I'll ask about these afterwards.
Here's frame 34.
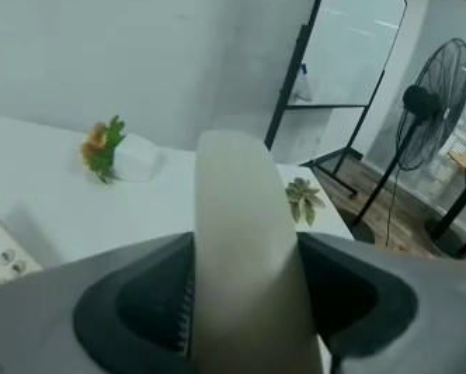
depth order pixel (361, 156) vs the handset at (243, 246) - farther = pixel (361, 156)
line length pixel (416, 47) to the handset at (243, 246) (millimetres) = 2884
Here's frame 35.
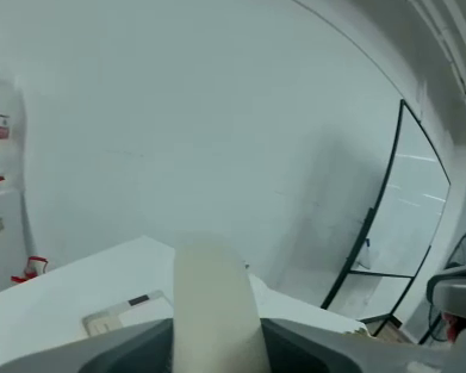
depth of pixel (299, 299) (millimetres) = 1058
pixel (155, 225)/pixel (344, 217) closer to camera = pixel (155, 225)
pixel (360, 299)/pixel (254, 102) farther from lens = pixel (360, 299)
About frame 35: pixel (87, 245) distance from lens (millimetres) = 651
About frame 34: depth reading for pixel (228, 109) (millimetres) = 989
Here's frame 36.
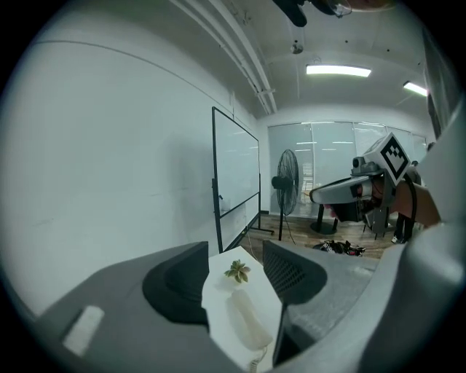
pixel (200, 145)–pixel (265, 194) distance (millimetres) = 2177
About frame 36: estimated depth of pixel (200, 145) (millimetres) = 1036
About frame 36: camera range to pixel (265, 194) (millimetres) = 2787
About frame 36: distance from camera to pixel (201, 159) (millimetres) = 1054
